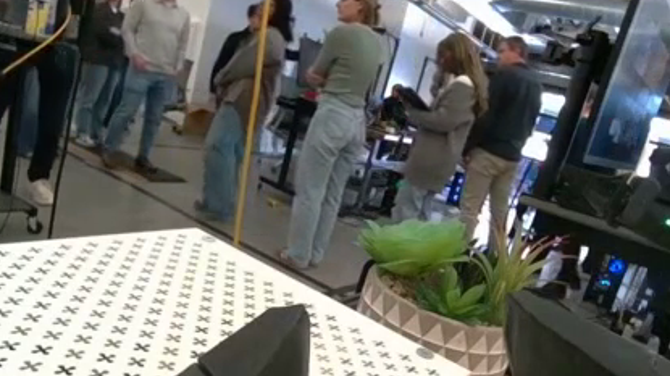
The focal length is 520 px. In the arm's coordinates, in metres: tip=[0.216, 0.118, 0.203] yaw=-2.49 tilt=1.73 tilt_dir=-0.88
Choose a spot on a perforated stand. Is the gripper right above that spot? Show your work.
Perforated stand: at (78, 330)
Going straight down, the gripper lands: below the picture
Error right in the picture ~ -0.106 m
Error up in the picture ~ 0.093 m
Picture right, in the arm's axes = (cos(yaw), sin(yaw)) = (cos(-2.49), sin(-2.49)) = (-0.795, -0.606)
Picture up, in the arm's axes = (-sin(yaw), cos(yaw)) = (0.606, -0.795)
Move = error right * picture right + error up * picture up = -0.106 * (-0.795, -0.606) + 0.093 * (0.606, -0.795) = (0.141, -0.010) m
Goal = tip + move = (0.216, 0.118) + (0.141, -0.010) = (0.357, 0.108) m
Distance to move = sqrt(0.141**2 + (-0.010)**2) = 0.141 m
Lined up (within 0.02 m)? 0.141 >= 0.02, so no
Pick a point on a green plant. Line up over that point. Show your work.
Green plant: at (448, 312)
Going straight down, the gripper lands: below the picture
Error right in the picture ~ 0.082 m
Error up in the picture ~ 0.259 m
Picture right, in the arm's axes = (cos(yaw), sin(yaw)) = (cos(-2.49), sin(-2.49)) = (-0.795, -0.606)
Picture up, in the arm's axes = (-sin(yaw), cos(yaw)) = (0.606, -0.795)
Move = error right * picture right + error up * picture up = 0.082 * (-0.795, -0.606) + 0.259 * (0.606, -0.795) = (0.092, -0.256) m
Goal = tip + move = (0.216, 0.118) + (0.092, -0.256) = (0.308, -0.138) m
Distance to move = sqrt(0.092**2 + (-0.256)**2) = 0.272 m
Lined up to begin with (within 0.02 m)? 0.272 >= 0.02, so no
